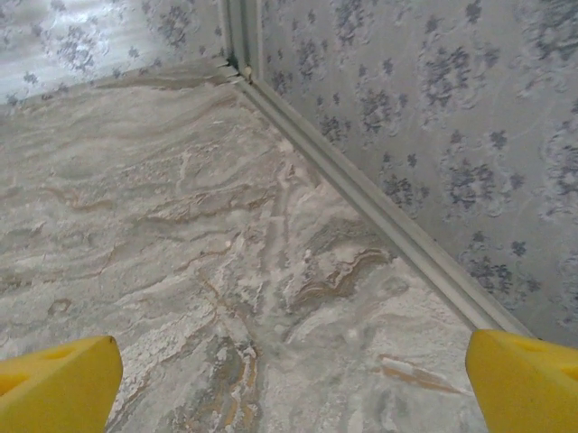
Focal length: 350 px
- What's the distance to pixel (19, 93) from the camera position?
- 16 inches from the camera.
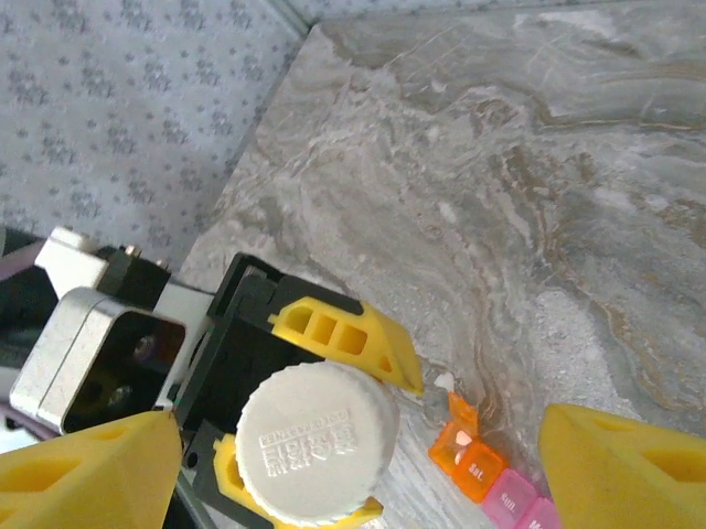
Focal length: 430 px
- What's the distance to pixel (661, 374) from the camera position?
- 12 inches from the camera.
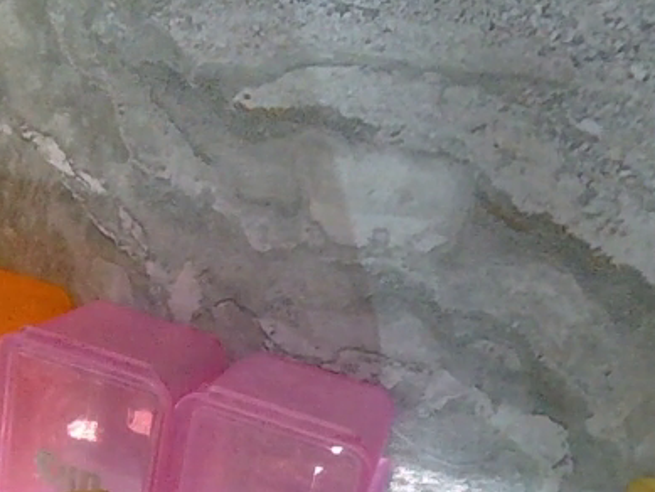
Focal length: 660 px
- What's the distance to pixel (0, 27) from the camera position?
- 4 inches from the camera.
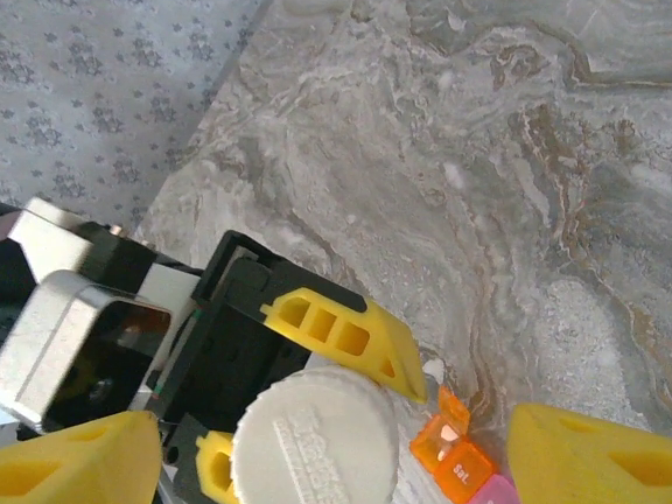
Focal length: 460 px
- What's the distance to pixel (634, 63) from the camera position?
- 15 inches from the camera.
